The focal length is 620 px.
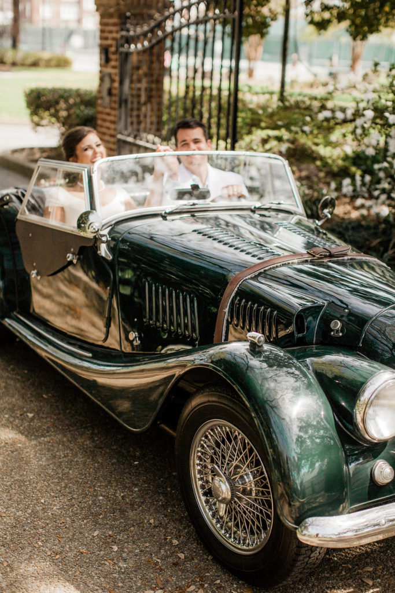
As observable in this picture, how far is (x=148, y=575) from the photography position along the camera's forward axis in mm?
2520

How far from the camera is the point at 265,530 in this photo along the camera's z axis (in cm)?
238

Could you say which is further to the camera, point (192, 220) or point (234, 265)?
point (192, 220)

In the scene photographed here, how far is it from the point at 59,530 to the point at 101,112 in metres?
7.29

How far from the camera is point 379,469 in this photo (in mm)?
2240

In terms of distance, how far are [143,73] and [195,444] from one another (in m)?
6.45

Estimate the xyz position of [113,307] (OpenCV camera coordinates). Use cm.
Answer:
(-47, 6, 343)

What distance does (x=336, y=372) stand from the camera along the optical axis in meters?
2.36

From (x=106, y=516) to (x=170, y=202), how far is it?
178cm

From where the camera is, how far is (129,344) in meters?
3.39

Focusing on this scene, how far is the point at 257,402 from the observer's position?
2236 millimetres

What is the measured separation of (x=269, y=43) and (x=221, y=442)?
49.8m

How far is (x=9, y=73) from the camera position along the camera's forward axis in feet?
96.0

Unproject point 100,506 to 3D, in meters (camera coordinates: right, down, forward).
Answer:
(-0.46, 1.01, 2.95)

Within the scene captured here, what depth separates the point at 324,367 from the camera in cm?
241

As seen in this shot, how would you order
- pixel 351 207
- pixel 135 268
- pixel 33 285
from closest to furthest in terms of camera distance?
pixel 135 268 < pixel 33 285 < pixel 351 207

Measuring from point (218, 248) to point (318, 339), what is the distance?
0.71m

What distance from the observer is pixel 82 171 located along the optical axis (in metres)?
3.56

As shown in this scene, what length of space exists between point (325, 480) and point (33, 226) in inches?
103

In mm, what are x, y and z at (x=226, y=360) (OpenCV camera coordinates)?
(114, 252, 2426)

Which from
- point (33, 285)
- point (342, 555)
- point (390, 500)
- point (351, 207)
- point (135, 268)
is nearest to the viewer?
point (390, 500)

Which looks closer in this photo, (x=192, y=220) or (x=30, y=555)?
(x=30, y=555)

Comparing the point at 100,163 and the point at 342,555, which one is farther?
the point at 100,163
